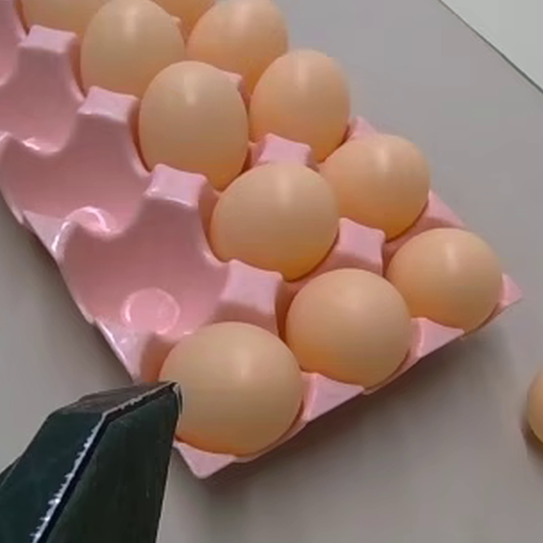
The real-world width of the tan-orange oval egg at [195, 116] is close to 3.7 cm.
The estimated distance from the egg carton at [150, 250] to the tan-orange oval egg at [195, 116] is 5.0 cm.
